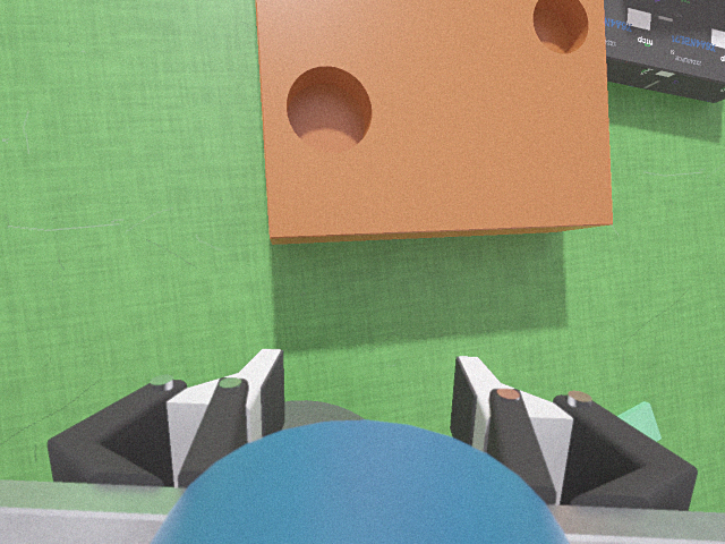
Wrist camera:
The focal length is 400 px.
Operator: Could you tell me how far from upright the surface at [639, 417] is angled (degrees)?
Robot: Around 89 degrees
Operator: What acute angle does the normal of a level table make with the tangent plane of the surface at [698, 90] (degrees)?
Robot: Around 0 degrees
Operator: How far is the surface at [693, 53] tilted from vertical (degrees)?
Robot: Around 90 degrees
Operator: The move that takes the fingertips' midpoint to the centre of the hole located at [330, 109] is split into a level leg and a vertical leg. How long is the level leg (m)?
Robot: Around 0.093m
